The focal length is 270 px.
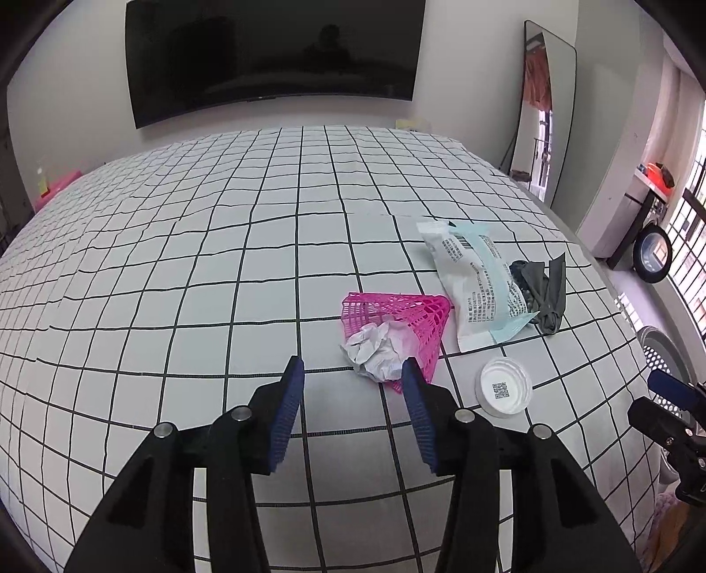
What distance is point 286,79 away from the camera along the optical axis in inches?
34.89

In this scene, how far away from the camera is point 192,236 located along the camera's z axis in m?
0.231

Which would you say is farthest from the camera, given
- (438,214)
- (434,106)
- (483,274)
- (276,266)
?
(434,106)

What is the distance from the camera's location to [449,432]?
71mm

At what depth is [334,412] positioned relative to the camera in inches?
5.46

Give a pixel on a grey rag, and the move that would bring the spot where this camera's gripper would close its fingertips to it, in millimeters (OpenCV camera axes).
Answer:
(545, 291), offset (158, -38, 52)

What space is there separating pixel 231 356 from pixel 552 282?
24.3 centimetres

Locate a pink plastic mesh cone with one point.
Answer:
(408, 320)

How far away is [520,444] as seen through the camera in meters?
0.063

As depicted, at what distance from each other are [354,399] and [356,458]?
0.034 meters

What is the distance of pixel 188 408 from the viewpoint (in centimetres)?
12.9

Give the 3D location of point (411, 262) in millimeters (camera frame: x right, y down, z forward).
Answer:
(48, -28, 223)

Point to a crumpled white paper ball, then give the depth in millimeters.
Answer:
[378, 353], 138 millimeters

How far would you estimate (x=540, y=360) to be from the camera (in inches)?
6.50

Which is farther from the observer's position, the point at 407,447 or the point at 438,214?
the point at 438,214

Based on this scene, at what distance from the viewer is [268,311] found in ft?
0.592

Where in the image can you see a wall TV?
(273, 57)

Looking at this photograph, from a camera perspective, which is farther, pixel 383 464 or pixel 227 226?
pixel 227 226

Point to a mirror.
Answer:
(545, 102)

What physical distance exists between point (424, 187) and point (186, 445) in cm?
34.7

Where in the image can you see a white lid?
[504, 392]

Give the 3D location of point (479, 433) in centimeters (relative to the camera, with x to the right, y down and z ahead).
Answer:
(3.7, 4.1, 6.6)

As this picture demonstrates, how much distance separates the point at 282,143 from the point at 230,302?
35.6cm
